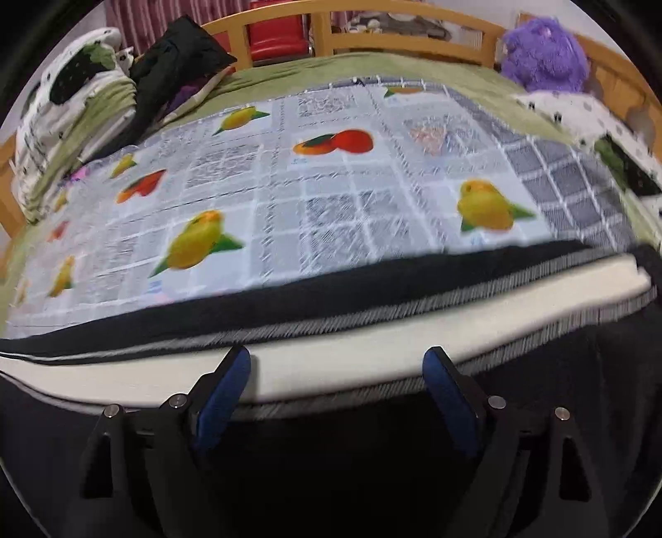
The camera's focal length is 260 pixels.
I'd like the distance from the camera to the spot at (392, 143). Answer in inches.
9.0 in

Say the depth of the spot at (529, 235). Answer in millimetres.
159 mm

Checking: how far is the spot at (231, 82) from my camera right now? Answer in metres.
0.522 m

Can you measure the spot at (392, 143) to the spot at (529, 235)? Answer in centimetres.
15.9 cm

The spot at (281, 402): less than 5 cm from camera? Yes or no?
No

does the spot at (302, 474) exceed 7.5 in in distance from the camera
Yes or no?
No

